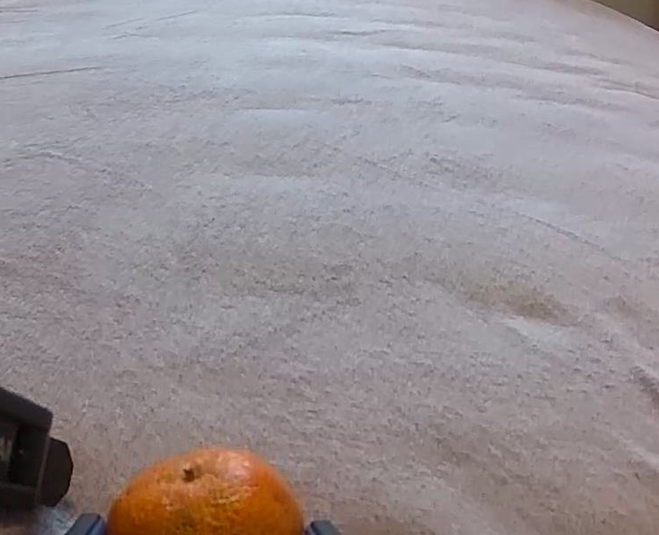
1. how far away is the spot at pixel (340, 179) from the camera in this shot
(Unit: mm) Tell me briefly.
Looks like 360 mm.
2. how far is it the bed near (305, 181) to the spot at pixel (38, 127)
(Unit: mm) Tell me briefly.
Best guess: 196 mm.
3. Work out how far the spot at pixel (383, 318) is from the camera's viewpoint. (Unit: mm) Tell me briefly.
Around 255 mm.
